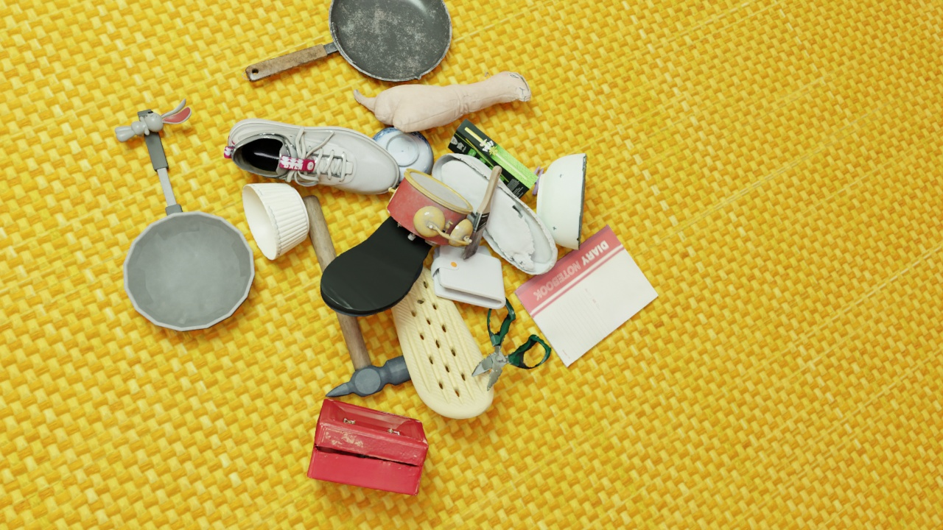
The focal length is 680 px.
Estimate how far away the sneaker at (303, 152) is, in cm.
100.2
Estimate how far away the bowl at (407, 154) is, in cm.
108.6
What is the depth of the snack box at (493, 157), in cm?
109.7
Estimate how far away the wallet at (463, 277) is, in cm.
106.2
